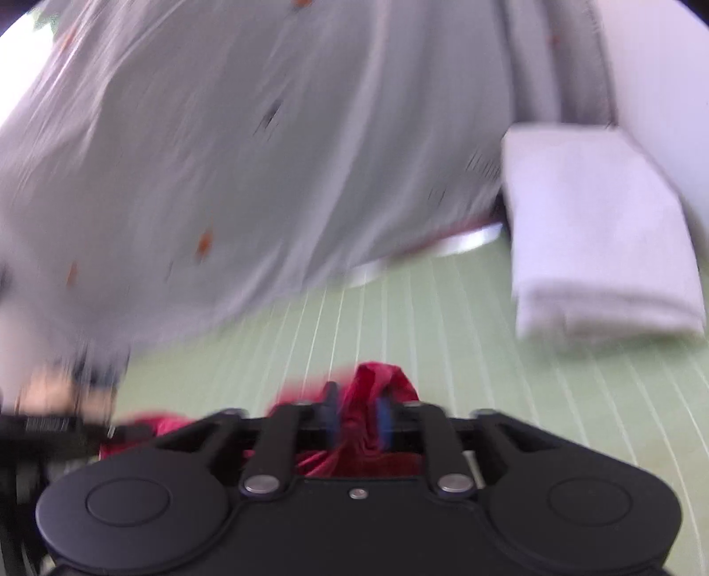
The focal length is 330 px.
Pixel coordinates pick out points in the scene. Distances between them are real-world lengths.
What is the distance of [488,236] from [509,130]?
0.181 metres

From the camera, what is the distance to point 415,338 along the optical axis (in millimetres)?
404

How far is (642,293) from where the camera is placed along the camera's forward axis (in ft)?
0.671

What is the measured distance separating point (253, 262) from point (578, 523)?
0.640m

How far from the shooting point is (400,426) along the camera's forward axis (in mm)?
86

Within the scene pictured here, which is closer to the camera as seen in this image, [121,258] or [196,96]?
[196,96]

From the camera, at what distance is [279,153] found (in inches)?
18.59

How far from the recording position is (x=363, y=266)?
578mm

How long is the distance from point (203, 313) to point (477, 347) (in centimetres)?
60.6

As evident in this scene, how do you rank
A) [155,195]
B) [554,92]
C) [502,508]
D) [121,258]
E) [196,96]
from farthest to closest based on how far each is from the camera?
[121,258]
[155,195]
[196,96]
[554,92]
[502,508]

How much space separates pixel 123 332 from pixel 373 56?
96.7 cm

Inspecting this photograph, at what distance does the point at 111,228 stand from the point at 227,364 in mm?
433

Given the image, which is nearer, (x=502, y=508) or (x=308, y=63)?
(x=502, y=508)

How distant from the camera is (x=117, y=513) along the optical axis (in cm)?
3.7

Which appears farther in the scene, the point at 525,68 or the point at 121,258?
the point at 121,258

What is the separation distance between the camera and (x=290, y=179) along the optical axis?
50.2cm

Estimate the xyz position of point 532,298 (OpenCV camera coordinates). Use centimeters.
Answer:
(15.0, -0.5, 26.1)

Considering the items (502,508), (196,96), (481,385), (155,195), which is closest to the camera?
(502,508)

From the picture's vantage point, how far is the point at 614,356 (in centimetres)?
25.1

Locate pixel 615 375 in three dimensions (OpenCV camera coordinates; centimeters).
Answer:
(24.0, 6.8, 23.7)

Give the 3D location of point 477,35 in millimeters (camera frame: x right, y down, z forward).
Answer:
(163, -379, 325)

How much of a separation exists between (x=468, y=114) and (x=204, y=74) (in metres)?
0.412

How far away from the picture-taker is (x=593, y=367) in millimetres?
257
